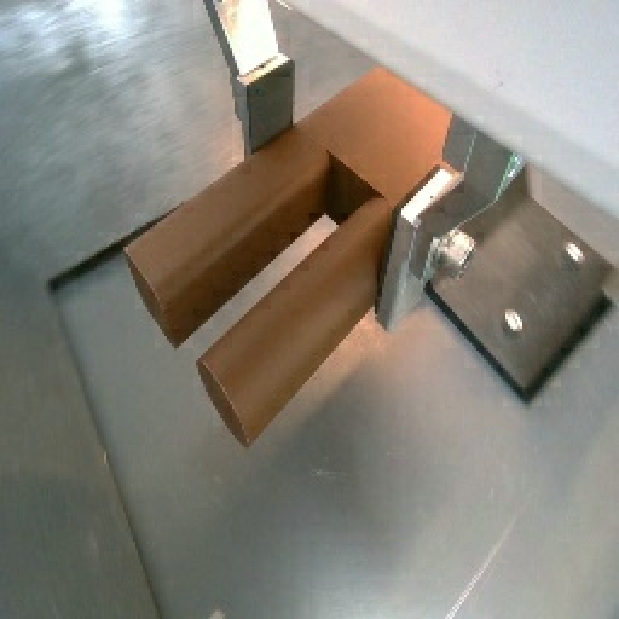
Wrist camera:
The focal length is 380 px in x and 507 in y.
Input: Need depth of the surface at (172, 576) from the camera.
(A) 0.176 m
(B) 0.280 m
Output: A
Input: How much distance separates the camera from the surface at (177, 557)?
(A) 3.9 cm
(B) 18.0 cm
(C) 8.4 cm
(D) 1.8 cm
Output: B
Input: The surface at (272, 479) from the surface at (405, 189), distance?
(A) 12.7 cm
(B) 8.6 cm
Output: A
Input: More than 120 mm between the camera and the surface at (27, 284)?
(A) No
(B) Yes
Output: B
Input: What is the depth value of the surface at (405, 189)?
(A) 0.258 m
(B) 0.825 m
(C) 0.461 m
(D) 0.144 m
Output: D
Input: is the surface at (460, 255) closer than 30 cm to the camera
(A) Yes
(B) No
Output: A
